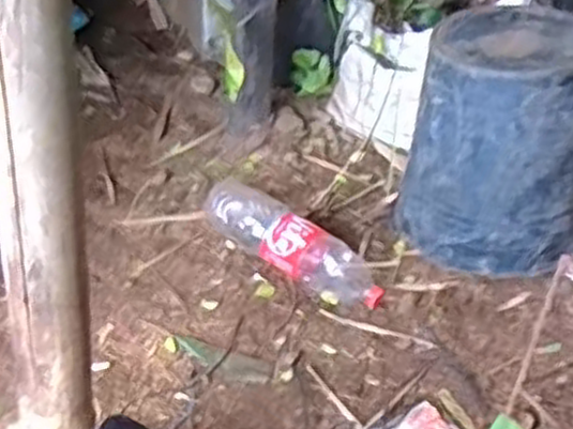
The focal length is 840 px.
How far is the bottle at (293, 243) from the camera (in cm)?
128.0
